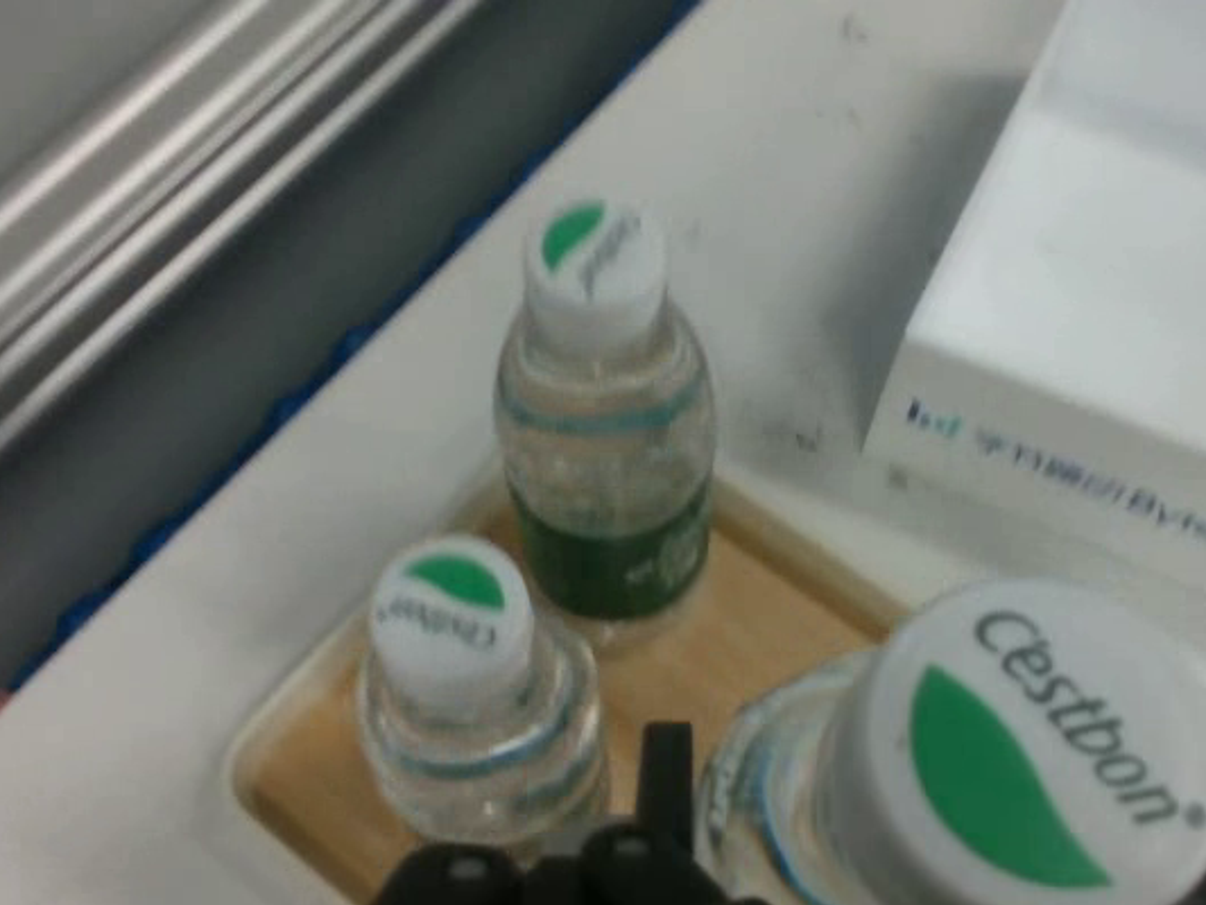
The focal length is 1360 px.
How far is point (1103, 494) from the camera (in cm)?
44.4
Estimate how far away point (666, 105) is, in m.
0.56
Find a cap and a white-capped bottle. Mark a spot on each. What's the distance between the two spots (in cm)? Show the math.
Cap: pixel (598, 254), depth ~ 30.5 cm
White-capped bottle: pixel (603, 385), depth ~ 32.4 cm
Difference across the image ~ 2.7 cm
Depth difference = 32.4 - 30.5 = 1.9 cm
Total distance = sqrt(difference across the image**2 + depth difference**2) = sqrt(2.7**2 + 1.9**2) = 3.3 cm
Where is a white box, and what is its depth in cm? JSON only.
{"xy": [1125, 367], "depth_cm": 50.4}
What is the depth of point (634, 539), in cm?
37.5
